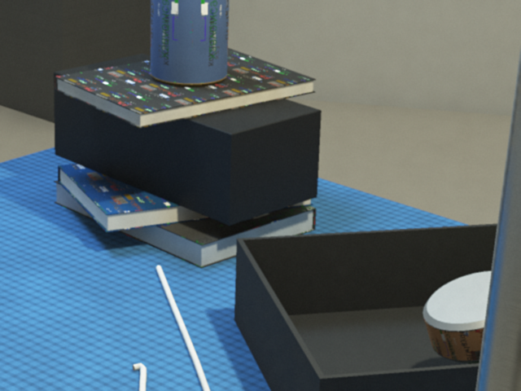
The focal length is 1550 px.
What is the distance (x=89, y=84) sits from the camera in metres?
1.468

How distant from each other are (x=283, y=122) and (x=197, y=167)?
0.089 m

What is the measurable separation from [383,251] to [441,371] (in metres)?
0.259

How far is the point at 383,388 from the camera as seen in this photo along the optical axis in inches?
42.28

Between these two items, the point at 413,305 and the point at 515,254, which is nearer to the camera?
the point at 515,254

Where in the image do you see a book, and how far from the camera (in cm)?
(173, 103), 141.8 cm

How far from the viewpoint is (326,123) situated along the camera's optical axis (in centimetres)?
416.8

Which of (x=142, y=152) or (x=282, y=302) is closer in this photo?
(x=282, y=302)

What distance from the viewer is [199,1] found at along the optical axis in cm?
143.8

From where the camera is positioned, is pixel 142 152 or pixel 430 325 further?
pixel 142 152

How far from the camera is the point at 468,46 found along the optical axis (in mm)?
4244

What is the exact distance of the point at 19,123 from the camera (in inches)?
160.50

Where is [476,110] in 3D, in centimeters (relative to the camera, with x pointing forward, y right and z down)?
(430.2, 59.8, -23.5)

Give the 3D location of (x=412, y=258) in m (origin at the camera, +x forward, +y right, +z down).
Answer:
(1.337, 0.131, 0.054)

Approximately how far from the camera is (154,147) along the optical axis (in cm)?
146.7

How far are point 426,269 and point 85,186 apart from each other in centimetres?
35.6

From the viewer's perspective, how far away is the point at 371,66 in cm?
430.7

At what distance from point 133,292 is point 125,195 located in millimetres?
141
